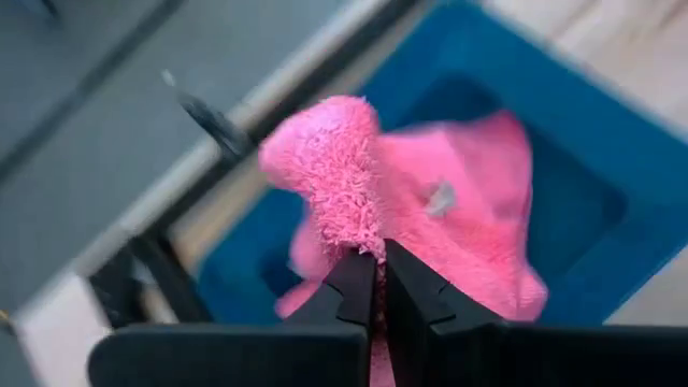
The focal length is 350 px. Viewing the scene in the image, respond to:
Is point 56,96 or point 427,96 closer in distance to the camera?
point 427,96

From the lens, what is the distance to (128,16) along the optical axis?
1.58 meters

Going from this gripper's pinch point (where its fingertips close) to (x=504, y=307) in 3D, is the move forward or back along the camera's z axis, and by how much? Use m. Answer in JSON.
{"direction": "forward", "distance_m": 0.055}

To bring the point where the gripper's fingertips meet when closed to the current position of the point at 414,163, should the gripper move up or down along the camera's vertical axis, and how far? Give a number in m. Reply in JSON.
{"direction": "up", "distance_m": 0.037}

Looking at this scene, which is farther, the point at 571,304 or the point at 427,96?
the point at 427,96

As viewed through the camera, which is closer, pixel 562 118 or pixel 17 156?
pixel 562 118

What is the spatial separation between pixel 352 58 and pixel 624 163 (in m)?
0.21

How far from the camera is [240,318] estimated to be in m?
0.24

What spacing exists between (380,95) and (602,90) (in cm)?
12.7

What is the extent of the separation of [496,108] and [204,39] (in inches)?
59.08

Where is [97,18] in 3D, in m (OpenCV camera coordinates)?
(-1.177, -0.841, 1.628)

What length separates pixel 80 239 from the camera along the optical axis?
146.9cm

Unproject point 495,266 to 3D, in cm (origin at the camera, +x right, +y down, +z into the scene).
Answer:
(7.4, 3.5, 17.3)

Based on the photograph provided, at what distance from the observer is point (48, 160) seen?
158.0cm

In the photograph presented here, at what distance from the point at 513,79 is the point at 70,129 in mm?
1932

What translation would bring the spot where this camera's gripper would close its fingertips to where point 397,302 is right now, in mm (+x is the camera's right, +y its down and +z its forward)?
(2, 5, -30)

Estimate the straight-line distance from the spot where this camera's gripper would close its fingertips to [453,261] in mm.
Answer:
59

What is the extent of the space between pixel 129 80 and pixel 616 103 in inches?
70.55

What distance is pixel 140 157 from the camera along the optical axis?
1.44 m

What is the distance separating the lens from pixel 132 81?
4.971 ft

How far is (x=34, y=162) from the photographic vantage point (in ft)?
5.25

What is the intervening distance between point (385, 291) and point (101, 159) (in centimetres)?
178.0

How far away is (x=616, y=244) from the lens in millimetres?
220

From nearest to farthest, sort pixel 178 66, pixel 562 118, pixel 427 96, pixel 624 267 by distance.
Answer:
pixel 624 267 < pixel 562 118 < pixel 427 96 < pixel 178 66

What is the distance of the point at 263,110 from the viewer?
0.976 ft

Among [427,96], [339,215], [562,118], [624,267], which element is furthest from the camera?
[427,96]

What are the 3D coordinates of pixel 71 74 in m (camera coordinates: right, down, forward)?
(-1.294, -0.574, 1.621)
